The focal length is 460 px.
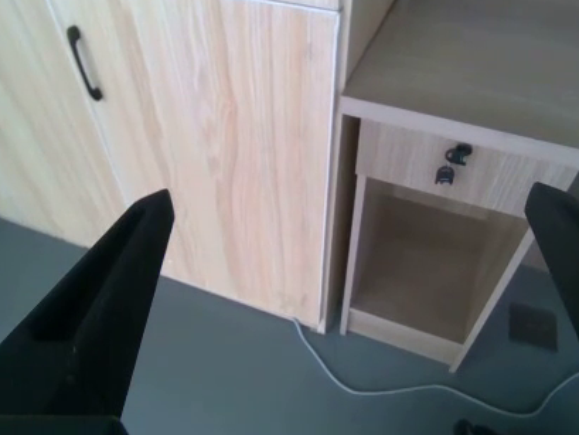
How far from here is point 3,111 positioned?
852mm

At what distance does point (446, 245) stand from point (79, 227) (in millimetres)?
837

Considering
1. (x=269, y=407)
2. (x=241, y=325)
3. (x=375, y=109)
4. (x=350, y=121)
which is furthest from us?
(x=241, y=325)

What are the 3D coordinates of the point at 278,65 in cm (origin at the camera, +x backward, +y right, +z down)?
(-57.9, -1.4, -18.8)

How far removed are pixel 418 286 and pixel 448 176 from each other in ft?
1.496

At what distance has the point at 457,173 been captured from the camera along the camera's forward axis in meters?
0.603

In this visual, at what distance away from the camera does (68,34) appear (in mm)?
646

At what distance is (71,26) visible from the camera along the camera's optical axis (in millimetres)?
643

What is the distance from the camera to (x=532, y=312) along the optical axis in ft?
3.467

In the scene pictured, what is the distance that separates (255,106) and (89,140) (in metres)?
0.352

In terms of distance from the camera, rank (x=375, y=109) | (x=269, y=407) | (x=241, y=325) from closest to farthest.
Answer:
(x=375, y=109) → (x=269, y=407) → (x=241, y=325)

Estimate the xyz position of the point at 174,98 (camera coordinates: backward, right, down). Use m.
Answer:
(-0.677, -0.166, -0.171)

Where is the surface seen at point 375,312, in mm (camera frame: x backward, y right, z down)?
(-965, 181, 200)

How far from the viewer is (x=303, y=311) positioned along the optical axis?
3.169 ft

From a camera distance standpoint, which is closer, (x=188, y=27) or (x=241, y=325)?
(x=188, y=27)

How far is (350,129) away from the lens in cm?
65.1

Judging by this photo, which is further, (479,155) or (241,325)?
(241,325)

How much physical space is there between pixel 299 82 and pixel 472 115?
0.706ft

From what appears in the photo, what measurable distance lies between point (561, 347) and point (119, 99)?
3.354 feet

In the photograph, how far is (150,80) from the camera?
66.7 cm

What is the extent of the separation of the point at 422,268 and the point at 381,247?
0.103 m

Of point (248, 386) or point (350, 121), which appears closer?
point (350, 121)

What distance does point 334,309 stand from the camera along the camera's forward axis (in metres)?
1.000
